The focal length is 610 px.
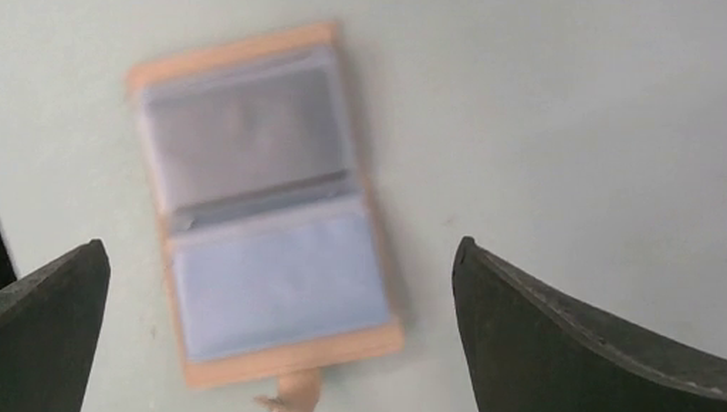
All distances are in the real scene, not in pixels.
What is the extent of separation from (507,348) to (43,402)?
0.276 ft

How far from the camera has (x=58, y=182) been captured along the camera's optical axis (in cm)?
29.1

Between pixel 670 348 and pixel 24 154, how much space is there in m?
0.294

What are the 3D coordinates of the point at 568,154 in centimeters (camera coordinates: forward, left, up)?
(30.0, -9.4, 2.5)

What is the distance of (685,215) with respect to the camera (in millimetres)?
302

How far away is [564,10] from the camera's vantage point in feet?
0.982

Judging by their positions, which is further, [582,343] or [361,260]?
[361,260]

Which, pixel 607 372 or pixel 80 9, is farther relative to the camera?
pixel 80 9

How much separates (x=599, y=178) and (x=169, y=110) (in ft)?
0.666

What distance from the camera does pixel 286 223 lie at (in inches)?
11.47

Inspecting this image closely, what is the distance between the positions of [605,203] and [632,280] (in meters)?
0.037

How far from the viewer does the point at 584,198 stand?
300 mm

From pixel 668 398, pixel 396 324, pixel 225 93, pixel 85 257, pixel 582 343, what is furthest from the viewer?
pixel 396 324

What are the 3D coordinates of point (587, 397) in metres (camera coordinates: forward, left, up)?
(0.089, -0.030, -0.026)

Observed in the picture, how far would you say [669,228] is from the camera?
302 millimetres

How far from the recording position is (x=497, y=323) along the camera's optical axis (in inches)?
4.86

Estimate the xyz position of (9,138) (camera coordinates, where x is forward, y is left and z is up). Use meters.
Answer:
(0.289, 0.180, 0.034)

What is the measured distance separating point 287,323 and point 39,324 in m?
0.198

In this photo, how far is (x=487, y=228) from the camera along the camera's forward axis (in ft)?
0.979

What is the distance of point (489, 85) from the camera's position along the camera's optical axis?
29.8 cm

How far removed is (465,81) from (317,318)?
0.436 ft

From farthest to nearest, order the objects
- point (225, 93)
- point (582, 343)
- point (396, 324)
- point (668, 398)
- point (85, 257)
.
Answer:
1. point (396, 324)
2. point (225, 93)
3. point (85, 257)
4. point (582, 343)
5. point (668, 398)

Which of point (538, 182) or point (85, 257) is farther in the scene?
point (538, 182)
